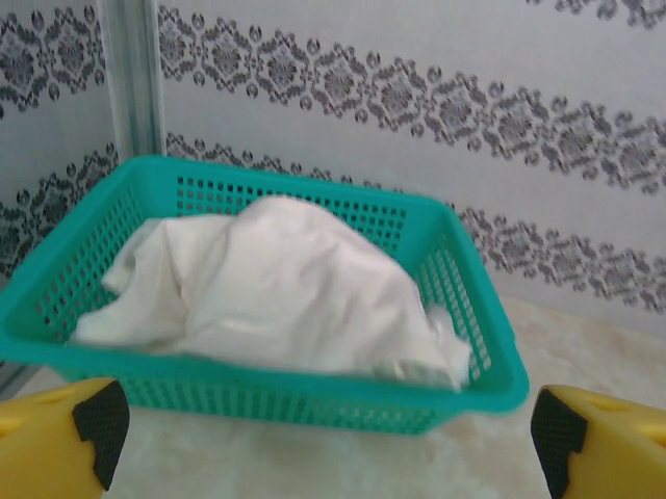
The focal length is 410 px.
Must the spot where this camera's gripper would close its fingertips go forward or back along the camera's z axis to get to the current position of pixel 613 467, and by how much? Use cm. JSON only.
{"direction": "back", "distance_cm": 2.4}

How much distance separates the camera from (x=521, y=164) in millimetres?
420

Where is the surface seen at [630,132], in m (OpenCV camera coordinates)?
(0.286, -0.114, 0.381)

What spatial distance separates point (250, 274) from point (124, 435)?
208 millimetres

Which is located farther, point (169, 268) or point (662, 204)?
point (662, 204)

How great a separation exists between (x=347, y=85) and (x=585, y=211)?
285 mm

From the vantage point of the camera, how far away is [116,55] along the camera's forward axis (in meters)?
0.414

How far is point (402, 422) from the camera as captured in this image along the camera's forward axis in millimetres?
315

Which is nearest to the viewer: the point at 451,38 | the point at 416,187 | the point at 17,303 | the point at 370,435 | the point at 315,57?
the point at 17,303

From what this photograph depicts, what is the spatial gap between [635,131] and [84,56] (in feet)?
1.718

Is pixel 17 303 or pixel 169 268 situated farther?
pixel 169 268

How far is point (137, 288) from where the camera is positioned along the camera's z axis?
31.1 cm

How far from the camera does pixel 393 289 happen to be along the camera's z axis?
0.272 meters

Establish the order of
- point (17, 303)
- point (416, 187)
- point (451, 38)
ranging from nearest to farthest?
point (17, 303)
point (451, 38)
point (416, 187)

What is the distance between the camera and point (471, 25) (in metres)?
0.361

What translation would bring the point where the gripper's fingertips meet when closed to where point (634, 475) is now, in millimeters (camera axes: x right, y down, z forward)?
(49, 2, -28)

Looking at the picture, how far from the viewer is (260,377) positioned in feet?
0.804

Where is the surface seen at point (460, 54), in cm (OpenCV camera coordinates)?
(12.4, -18.4, 37.6)

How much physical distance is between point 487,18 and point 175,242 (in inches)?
13.40

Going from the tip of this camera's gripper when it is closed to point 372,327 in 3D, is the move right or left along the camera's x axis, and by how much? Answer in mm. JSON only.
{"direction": "right", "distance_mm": 28}

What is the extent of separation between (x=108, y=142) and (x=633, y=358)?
0.639 metres

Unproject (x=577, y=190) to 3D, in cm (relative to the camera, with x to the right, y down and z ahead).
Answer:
(26.1, -6.5, 42.2)

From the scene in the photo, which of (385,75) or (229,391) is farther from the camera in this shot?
(385,75)

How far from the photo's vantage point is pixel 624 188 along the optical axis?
1.346ft

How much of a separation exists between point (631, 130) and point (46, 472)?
481mm

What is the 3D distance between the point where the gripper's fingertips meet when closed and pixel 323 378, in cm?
16.3

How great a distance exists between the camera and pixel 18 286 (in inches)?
10.45
